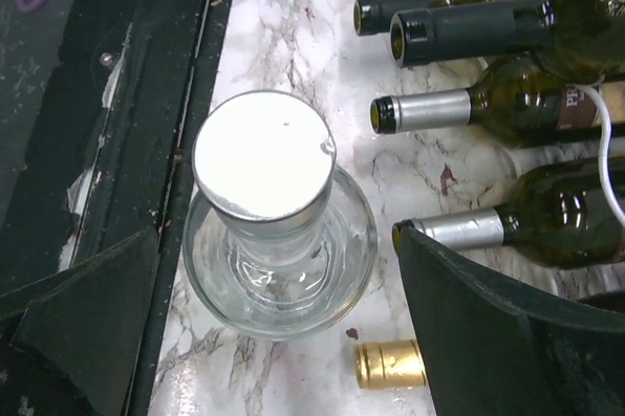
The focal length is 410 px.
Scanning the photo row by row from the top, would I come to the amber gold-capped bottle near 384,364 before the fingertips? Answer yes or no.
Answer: No.
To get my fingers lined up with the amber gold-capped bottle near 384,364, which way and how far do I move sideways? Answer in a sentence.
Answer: I'd say 6.4 centimeters right.
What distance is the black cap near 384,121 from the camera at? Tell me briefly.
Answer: Roughly 30.0 centimeters from the viewpoint.
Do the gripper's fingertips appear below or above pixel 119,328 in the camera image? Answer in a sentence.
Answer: In the camera image, the gripper's fingertips are above pixel 119,328.
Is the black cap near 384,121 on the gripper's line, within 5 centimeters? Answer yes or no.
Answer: no
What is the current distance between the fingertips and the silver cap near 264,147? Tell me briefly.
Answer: Looks like 6.2 centimeters.
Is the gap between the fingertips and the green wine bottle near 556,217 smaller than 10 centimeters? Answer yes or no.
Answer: no
